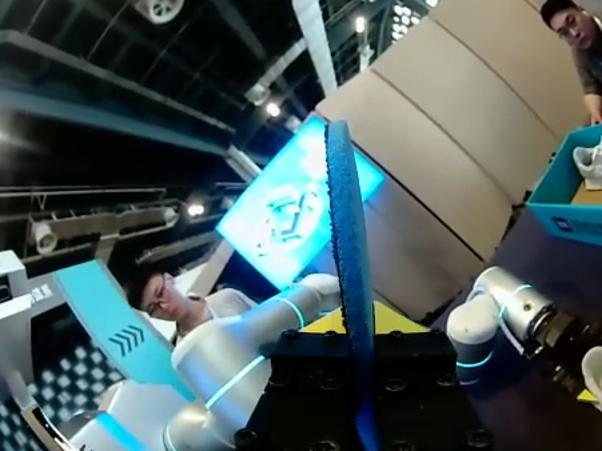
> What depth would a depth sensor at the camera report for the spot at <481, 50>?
Estimated at 173cm.
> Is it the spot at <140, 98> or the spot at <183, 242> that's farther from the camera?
the spot at <183, 242>
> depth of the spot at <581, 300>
Around 35cm.
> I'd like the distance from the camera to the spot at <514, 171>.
It's roughly 186cm from the lens.
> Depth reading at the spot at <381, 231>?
About 198cm from the camera.
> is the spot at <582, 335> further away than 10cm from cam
yes
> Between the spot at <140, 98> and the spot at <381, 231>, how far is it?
I get 500cm.
